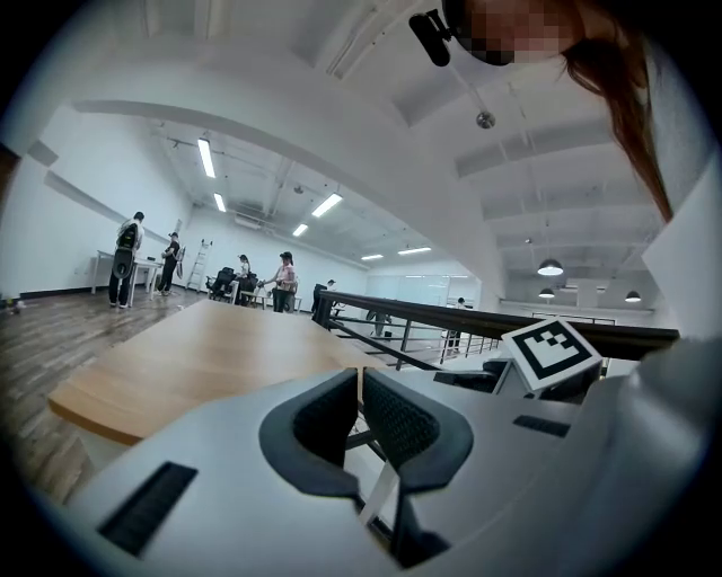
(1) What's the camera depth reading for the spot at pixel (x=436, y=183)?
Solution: approx. 2.41 m
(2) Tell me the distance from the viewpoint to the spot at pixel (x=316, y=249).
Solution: approx. 5.74 m
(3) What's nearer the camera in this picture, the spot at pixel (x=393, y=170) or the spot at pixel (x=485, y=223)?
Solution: the spot at pixel (x=393, y=170)
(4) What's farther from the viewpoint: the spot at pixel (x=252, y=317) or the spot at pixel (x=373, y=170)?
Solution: the spot at pixel (x=373, y=170)
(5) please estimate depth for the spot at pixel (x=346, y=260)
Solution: approx. 5.90 m
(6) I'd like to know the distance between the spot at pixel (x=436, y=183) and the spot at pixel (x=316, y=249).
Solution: approx. 4.34 m
